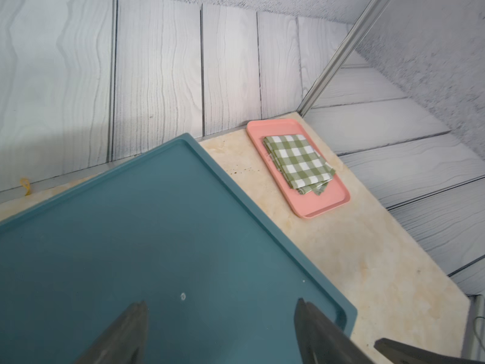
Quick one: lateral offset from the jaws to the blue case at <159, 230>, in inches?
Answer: 1.6 inches to the left.
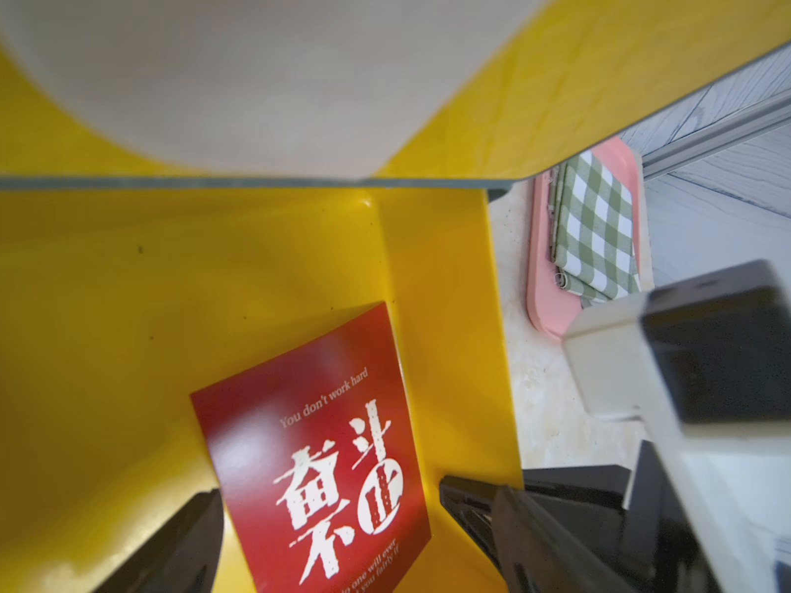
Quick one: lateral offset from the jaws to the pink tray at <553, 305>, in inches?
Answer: 8.7 inches to the right.
